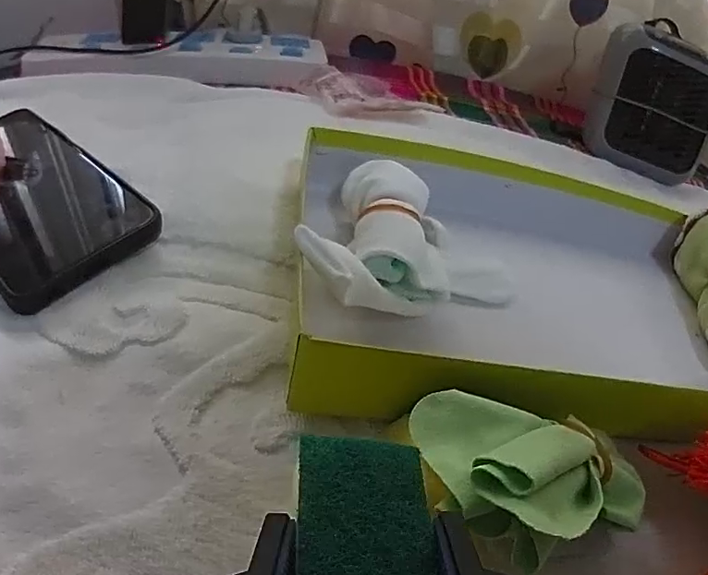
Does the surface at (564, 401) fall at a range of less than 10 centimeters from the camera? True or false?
False.
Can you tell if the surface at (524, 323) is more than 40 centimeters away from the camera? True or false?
False.
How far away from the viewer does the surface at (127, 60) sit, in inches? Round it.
Close to 16 inches.
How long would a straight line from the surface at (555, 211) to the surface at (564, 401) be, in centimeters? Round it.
They're about 15 centimeters apart.
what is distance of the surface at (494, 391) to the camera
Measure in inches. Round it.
Maybe 7 inches.
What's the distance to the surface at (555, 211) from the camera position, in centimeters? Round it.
It's roughly 30 centimeters from the lens.
